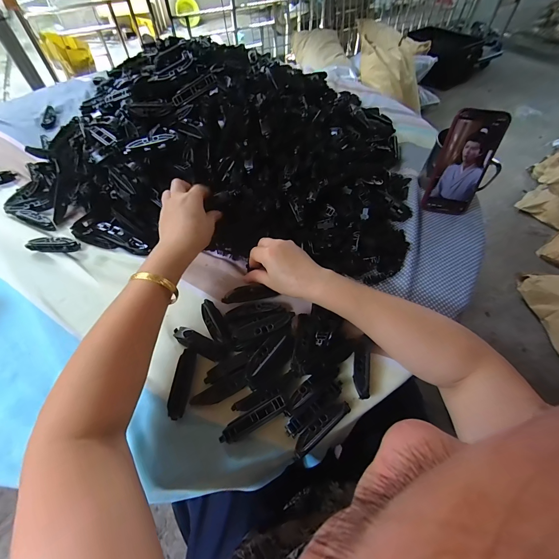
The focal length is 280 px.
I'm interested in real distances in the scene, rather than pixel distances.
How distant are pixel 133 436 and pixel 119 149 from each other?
400mm

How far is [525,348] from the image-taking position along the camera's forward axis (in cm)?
124.4

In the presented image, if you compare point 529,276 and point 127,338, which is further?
point 529,276

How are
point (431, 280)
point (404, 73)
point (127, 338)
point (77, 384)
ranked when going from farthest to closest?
1. point (404, 73)
2. point (431, 280)
3. point (127, 338)
4. point (77, 384)

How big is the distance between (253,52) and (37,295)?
0.548 meters

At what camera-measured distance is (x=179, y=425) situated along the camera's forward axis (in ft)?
1.025

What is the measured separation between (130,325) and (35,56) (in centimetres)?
262.8

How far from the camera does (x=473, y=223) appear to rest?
1.650ft

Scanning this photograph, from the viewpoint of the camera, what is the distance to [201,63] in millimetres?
534

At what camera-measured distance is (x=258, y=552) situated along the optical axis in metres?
0.291

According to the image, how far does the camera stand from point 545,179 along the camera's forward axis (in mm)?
1672

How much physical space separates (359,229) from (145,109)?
40.3 centimetres

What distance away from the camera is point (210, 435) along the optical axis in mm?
310

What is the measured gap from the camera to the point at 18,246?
0.453 metres

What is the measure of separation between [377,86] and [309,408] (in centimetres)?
238.7

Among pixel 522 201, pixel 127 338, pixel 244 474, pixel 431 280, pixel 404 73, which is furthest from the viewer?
pixel 404 73

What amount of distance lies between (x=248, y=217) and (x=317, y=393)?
0.275 meters

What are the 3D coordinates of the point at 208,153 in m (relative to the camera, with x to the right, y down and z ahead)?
(-0.112, -0.198, 0.444)

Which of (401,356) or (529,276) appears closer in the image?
(401,356)

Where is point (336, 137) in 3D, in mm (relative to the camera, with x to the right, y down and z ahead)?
(96, -242, 479)

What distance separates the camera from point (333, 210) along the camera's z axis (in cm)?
45.2

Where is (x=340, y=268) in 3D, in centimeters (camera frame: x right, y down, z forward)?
(9.2, -1.7, 42.8)

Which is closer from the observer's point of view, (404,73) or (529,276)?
(529,276)
